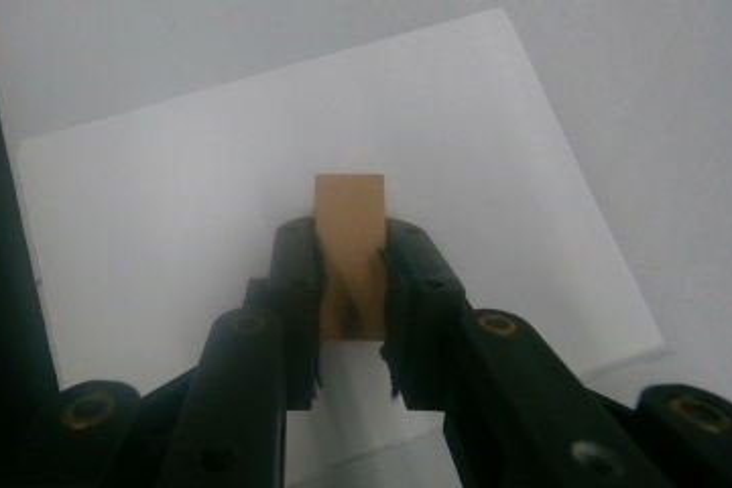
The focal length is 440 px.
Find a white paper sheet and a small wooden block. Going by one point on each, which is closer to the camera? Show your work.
White paper sheet: at (163, 188), depth ≈ 11.9 cm
Small wooden block: at (348, 194), depth ≈ 9.3 cm
Compare the depths: 9.3 < 11.9
Closer to the camera: small wooden block
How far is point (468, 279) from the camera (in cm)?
11.3
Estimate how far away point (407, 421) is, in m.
0.106
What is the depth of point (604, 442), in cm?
4.9
